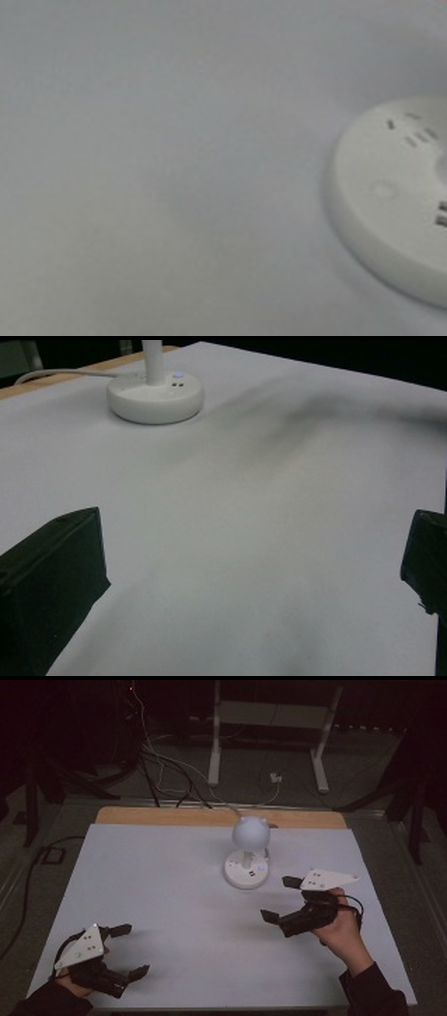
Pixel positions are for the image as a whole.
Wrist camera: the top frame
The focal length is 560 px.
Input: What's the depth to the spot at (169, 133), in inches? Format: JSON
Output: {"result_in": 13.0}
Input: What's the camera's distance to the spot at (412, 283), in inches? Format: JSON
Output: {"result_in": 9.8}
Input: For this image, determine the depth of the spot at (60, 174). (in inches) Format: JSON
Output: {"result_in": 12.1}
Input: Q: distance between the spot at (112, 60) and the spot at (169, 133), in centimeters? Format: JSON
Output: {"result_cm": 8.4}
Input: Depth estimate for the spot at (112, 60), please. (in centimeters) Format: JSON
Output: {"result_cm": 37.9}
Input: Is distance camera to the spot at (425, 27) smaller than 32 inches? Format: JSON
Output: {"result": true}
